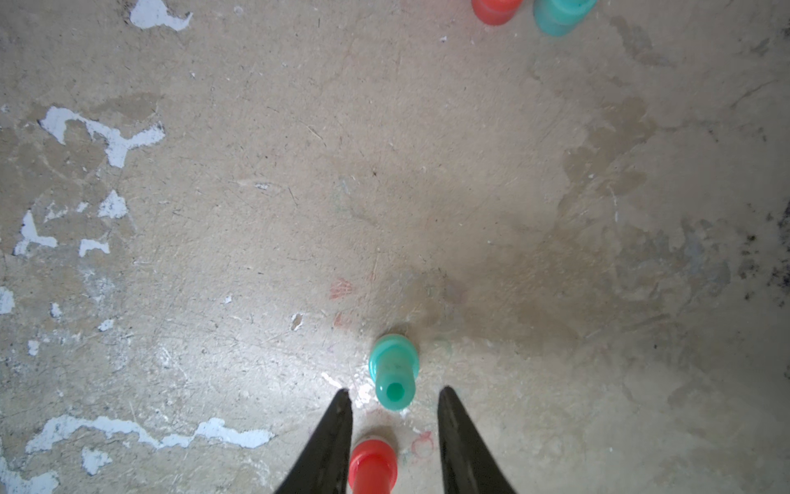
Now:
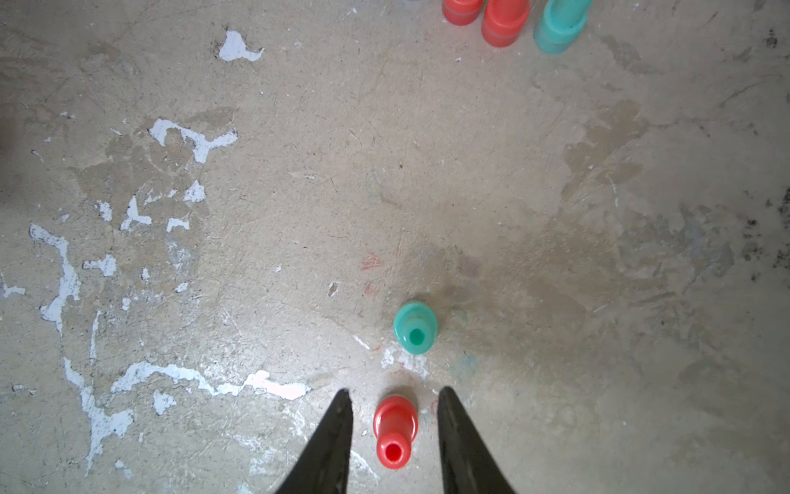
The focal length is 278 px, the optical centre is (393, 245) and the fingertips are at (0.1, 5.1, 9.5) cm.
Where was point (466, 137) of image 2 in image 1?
[452, 138]
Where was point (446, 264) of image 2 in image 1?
[428, 289]
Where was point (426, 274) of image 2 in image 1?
[405, 302]
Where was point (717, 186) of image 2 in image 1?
[721, 198]
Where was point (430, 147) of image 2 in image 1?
[409, 150]
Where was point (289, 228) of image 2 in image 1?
[238, 250]
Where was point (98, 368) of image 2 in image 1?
[6, 426]
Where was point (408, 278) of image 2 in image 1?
[385, 307]
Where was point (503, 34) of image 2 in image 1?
[498, 9]
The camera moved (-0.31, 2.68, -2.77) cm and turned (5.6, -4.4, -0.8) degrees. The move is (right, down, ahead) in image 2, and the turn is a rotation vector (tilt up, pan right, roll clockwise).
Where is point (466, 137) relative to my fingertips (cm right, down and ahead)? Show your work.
Same point in image 1: (452, 138)
Lens distortion: small
With the camera's turn undone = (452, 138) rotated by (-5.6, 4.4, 0.8) degrees = (474, 167)
Shift in y = 167 - 137 = 30 px
Pixels from centre = 167 - 245 = -78 px
Depth = (focal length * move down - pixels from centre * move ahead) / shift = (278 * 2.68 - (-78) * (-2.77)) / 30 = (745.04 - 216.06) / 30 = 528.98 / 30 = 17.6 cm
Right of the camera ≈ 4.6 cm
Down from the camera ≈ -6.4 cm
From the fingertips = (right, down, depth) - fingertips = (4.6, -6.4, 17.6) - (0.1, 5.1, 9.5) = (4.5, -11.5, 8.1) cm
Between the fingers? no
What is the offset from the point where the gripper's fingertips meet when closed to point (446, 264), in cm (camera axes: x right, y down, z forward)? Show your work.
Same point in image 1: (428, 289)
Lens distortion: small
With the camera's turn undone = (428, 289) rotated by (-5.6, 4.4, 0.8) degrees = (450, 319)
Shift in y = 319 - 264 = 55 px
Pixels from centre = 319 - 245 = 74 px
Depth = (focal length * move down - pixels from centre * move ahead) / shift = (278 * 2.68 - 74 * (-2.77)) / 55 = (745.04 - (-204.98)) / 55 = 950.02 / 55 = 17.3 cm
Right of the camera = (x - centre x) * depth / focal length = (446 - 393) * 17.3 / 278 = 3.3 cm
Down from the camera = (y - centre y) * depth / focal length = (264 - 245) * 17.3 / 278 = 1.2 cm
From the fingertips = (right, down, depth) - fingertips = (3.3, 1.2, 17.3) - (0.1, 5.1, 9.5) = (3.2, -3.9, 7.8) cm
Between the fingers? no
